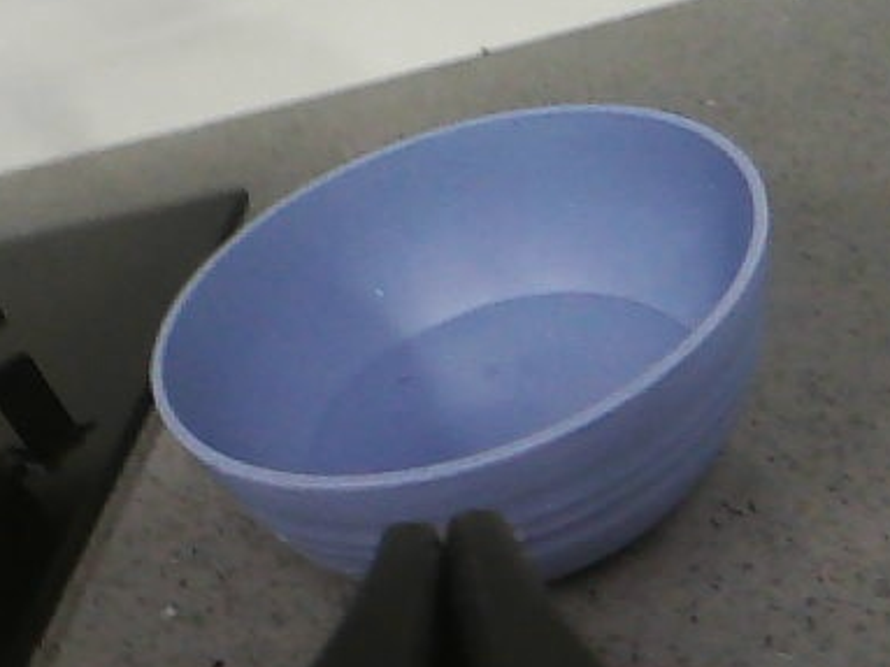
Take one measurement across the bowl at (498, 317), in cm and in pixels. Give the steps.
Real size ≈ 14.2 cm
Edge pixels: (159, 335), (759, 342)
Size in pixels = √((759 - 159)² + (342 - 335)²) = 600 px
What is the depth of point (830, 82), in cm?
43.4
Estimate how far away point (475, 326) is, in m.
0.342
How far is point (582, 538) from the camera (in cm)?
23.0
